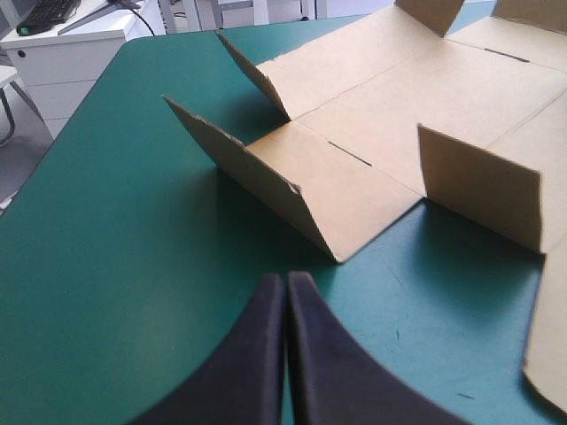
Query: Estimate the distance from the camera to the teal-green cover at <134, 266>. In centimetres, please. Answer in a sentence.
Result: The teal-green cover at <134, 266> lies at roughly 35.7 centimetres from the camera.
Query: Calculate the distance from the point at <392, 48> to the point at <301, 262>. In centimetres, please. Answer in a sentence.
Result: The distance of the point at <392, 48> from the point at <301, 262> is about 37.8 centimetres.
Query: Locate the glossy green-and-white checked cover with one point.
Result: I don't see any glossy green-and-white checked cover in this image.
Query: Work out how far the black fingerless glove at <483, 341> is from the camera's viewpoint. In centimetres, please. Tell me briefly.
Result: I don't see a black fingerless glove.
